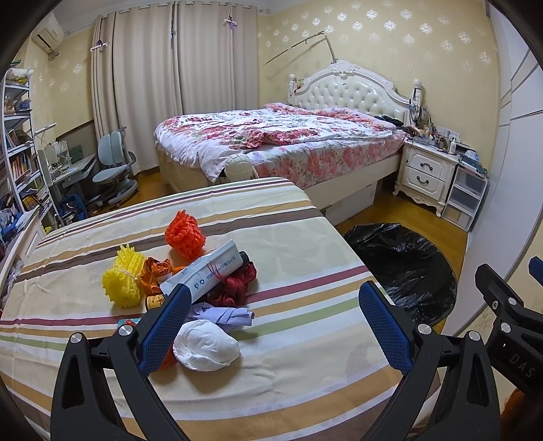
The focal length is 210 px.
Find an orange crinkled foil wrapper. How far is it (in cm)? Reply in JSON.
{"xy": [154, 271], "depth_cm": 19.3}
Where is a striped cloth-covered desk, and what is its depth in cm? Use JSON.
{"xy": [288, 237], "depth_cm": 30.3}
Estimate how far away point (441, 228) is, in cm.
131.1
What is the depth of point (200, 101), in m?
2.38
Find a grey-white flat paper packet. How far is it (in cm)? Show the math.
Pixel: (207, 271)
Edge pixels: (194, 261), (212, 288)
Size in pixels = √((212 - 194)² + (288 - 261)²) = 32 px
Physical size ≈ 3.2 cm
Depth = focal length · physical size / size in pixels = 210 · 3.2 / 32 = 21.0 cm
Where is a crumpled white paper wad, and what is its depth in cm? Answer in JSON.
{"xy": [205, 346], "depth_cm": 13.9}
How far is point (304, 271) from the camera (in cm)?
24.9
